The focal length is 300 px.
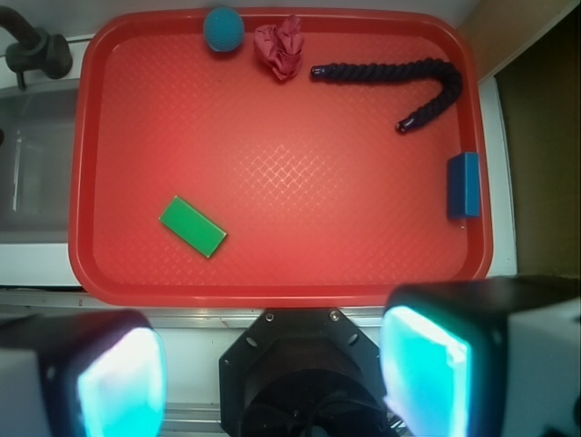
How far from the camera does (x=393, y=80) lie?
0.903ft

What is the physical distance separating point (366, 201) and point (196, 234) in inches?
6.07

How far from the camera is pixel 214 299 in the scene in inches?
9.84

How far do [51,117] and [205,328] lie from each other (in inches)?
10.29

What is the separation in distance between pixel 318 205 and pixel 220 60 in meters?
0.167

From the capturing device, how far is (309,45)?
0.282m

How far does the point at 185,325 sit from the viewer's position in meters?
0.270

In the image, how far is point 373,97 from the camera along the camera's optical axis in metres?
0.279

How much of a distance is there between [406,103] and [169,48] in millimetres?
234

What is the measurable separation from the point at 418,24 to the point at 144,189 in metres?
0.303

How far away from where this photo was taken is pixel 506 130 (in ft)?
0.930

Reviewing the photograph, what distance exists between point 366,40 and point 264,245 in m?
0.221

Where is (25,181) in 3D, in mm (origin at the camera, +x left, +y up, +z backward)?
(252, 41, -282)

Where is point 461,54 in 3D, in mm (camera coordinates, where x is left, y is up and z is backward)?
(-177, 161, -269)

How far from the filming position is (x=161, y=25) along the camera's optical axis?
27.5 cm

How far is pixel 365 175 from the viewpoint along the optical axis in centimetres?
27.3

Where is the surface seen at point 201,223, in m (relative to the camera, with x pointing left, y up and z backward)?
(0.065, -0.001, -0.261)

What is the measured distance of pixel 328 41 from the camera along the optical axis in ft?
0.927
